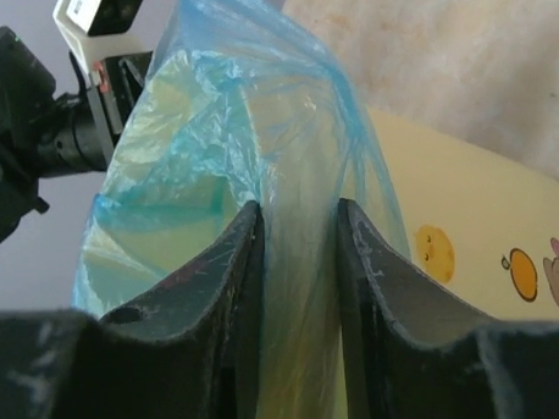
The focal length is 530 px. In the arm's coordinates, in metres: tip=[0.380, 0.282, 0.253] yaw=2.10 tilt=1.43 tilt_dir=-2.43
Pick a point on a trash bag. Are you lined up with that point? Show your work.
Trash bag: pixel (248, 130)
Where the gripper would land if lowered straight down: (482, 251)
Error right in the image ≈ -0.001 m
Error up in the image ≈ 0.019 m
Image right, in the arm's axes = (cos(yaw), sin(yaw)) = (cos(2.10), sin(2.10)) = (-0.505, 0.863)
Image up, in the arm's axes = (-sin(yaw), cos(yaw)) = (-0.863, -0.505)
Move = error right × image right + error up × image up = -0.001 × (-0.505, 0.863) + 0.019 × (-0.863, -0.505) = (-0.016, -0.010) m
Goal = tip + move = (0.380, 0.282) + (-0.016, -0.010) = (0.364, 0.272) m
Distance to move = √((-0.016)² + (-0.010)²) = 0.019 m
Lined up (within 0.02 m)? 0.019 < 0.02, so yes
